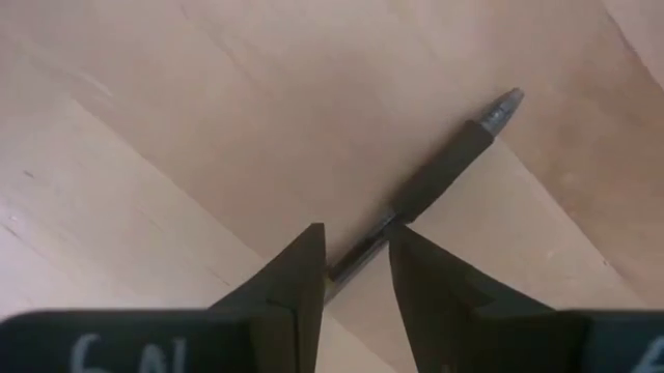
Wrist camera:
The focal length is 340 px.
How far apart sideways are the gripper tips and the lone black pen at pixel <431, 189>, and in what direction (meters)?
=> The horizontal offset in the image from the tool tip to the lone black pen at pixel <431, 189> is 0.024m to the right.
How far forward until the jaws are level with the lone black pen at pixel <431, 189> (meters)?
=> The approach-axis offset between the TCP and the lone black pen at pixel <431, 189> is 0.013m.
